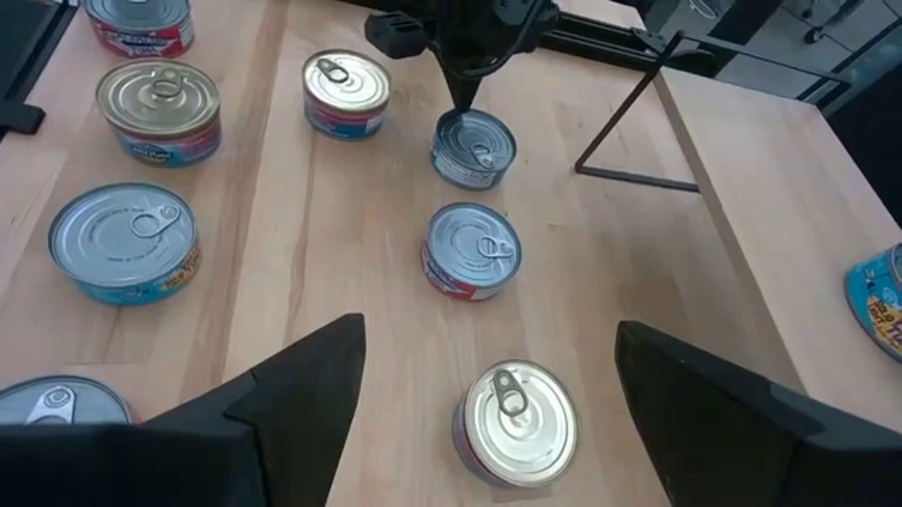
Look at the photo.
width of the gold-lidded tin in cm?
8.2 cm

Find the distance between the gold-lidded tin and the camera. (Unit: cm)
31.3 cm

